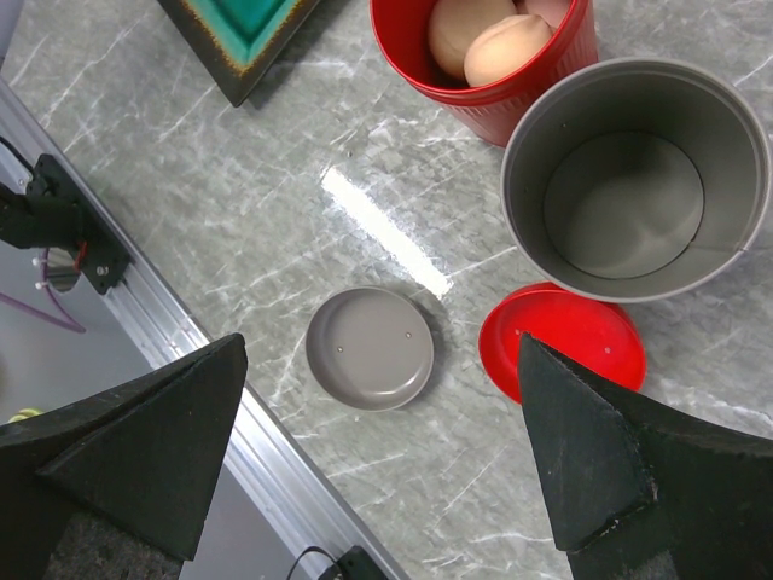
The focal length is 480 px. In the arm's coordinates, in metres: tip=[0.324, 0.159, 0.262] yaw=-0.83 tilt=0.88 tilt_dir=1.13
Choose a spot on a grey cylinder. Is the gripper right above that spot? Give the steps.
Grey cylinder: at (637, 166)
Going straight down, the gripper lands at: (514, 292)
Error right in the image ≈ 0.077 m
Error up in the image ≈ 0.088 m
Image right, in the arm's axes = (cos(yaw), sin(yaw)) = (cos(-0.83), sin(-0.83)) = (0.675, -0.738)
Image up, in the arm's axes = (-sin(yaw), cos(yaw)) = (0.738, 0.675)
Move = error right × image right + error up × image up = 0.077 × (0.675, -0.738) + 0.088 × (0.738, 0.675) = (0.117, 0.003) m
New position = tip + move = (0.324, 0.159) + (0.117, 0.003) = (0.441, 0.162) m
Length of the move = √(0.117² + 0.003²) = 0.117 m
Lined up (within 0.02 m)? 0.117 ≥ 0.02, so no
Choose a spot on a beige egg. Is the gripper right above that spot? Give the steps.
Beige egg: at (457, 21)
Going straight down, the gripper lands at: (514, 292)
Error right in the image ≈ -0.026 m
Error up in the image ≈ 0.170 m
Image right, in the arm's axes = (cos(yaw), sin(yaw)) = (cos(-0.83), sin(-0.83)) = (0.675, -0.738)
Image up, in the arm's axes = (-sin(yaw), cos(yaw)) = (0.738, 0.675)
Move = error right × image right + error up × image up = -0.026 × (0.675, -0.738) + 0.170 × (0.738, 0.675) = (0.108, 0.134) m
New position = tip + move = (0.324, 0.159) + (0.108, 0.134) = (0.432, 0.293) m
Length of the move = √(0.108² + 0.134²) = 0.172 m
Lined up (within 0.02 m)? 0.172 ≥ 0.02, so no
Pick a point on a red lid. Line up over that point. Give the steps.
Red lid: at (592, 331)
Going straight down, the gripper lands at: (514, 292)
Error right in the image ≈ 0.051 m
Error up in the image ≈ -0.027 m
Image right, in the arm's axes = (cos(yaw), sin(yaw)) = (cos(-0.83), sin(-0.83)) = (0.675, -0.738)
Image up, in the arm's axes = (-sin(yaw), cos(yaw)) = (0.738, 0.675)
Move = error right × image right + error up × image up = 0.051 × (0.675, -0.738) + (-0.027) × (0.738, 0.675) = (0.014, -0.056) m
New position = tip + move = (0.324, 0.159) + (0.014, -0.056) = (0.338, 0.103) m
Length of the move = √(0.014² + (-0.056)²) = 0.058 m
Lined up before moving (within 0.02 m)? 0.058 ≥ 0.02, so no
